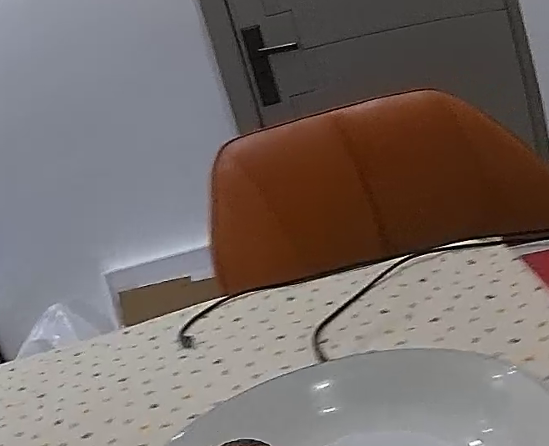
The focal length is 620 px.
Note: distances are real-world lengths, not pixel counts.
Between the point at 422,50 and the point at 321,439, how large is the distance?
155.6cm

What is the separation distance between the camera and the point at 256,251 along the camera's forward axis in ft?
2.289

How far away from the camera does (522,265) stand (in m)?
0.520

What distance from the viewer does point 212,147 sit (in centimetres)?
180.5

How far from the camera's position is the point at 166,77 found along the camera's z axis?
1.764 m

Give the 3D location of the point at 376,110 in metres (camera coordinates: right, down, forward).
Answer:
(0.138, -0.156, 0.835)

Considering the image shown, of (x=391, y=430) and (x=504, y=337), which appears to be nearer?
(x=391, y=430)

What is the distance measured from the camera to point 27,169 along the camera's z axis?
183.3cm

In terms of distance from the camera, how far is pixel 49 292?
1.912 metres

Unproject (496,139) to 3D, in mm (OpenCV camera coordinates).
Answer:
(293, -117, 787)

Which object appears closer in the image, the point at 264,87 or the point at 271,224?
the point at 271,224

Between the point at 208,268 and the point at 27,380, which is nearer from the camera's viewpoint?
the point at 27,380

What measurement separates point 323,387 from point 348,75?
1486mm

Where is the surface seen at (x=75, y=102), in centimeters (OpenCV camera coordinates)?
(-58.8, -37.4, 178.6)

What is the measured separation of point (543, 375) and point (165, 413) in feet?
0.859

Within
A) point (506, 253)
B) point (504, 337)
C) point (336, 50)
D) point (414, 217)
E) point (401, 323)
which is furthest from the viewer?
point (336, 50)

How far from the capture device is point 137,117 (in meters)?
1.791

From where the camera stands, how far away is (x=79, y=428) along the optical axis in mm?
442

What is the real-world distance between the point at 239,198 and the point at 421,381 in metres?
0.431

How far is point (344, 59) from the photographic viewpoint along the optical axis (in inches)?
67.73

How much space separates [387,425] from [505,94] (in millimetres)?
1594

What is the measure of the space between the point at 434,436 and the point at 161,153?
1.598 m

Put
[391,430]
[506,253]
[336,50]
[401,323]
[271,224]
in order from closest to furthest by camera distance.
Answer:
[391,430] → [401,323] → [506,253] → [271,224] → [336,50]
